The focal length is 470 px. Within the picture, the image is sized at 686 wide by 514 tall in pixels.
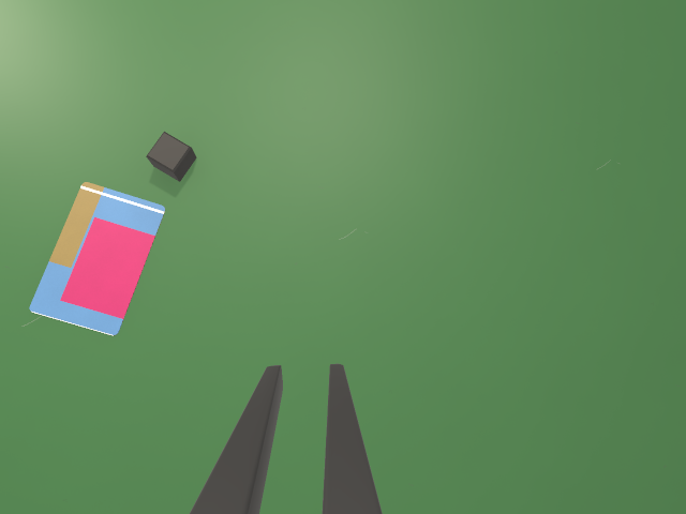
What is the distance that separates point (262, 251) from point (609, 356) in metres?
0.247

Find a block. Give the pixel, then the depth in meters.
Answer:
(172, 156), 0.287 meters

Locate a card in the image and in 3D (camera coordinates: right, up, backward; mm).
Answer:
[98,259], at (-152, -2, -290)

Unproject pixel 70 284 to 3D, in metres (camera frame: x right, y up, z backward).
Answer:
(-0.167, -0.017, -0.285)

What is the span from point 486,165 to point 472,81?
6.4 centimetres

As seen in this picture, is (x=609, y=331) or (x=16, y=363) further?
(x=609, y=331)

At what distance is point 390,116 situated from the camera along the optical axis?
0.330 metres

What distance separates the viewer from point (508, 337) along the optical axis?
314 mm

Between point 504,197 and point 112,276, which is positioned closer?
point 112,276

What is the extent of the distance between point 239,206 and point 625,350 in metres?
0.281

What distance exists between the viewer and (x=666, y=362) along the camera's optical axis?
1.067ft

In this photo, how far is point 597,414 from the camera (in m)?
0.313

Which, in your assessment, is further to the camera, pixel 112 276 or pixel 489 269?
pixel 489 269

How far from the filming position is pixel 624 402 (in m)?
0.317

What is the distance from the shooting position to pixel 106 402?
278 mm

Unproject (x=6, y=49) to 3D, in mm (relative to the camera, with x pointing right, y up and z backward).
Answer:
(-219, 135, -305)

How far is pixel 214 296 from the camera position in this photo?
0.970ft

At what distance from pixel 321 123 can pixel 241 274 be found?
0.117 m

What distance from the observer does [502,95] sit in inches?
13.53
